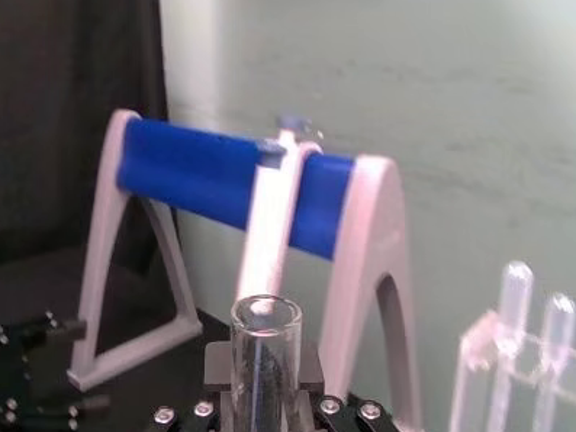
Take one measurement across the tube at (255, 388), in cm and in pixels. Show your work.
Physical span ≈ 1.6 cm
Endpoints: (231, 388), (298, 388)
Span in the image = 298 - 231 = 67 px
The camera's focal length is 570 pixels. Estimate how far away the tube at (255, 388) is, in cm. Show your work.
Depth = focal length × physical span / span in the image = 570 × 1.6 / 67 = 13.6 cm
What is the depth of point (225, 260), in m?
1.178
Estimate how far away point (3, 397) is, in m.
0.400
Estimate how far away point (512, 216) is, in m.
0.710
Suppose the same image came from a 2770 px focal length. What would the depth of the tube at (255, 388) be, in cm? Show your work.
Depth = focal length × physical span / span in the image = 2770 × 1.6 / 67 = 66.1 cm
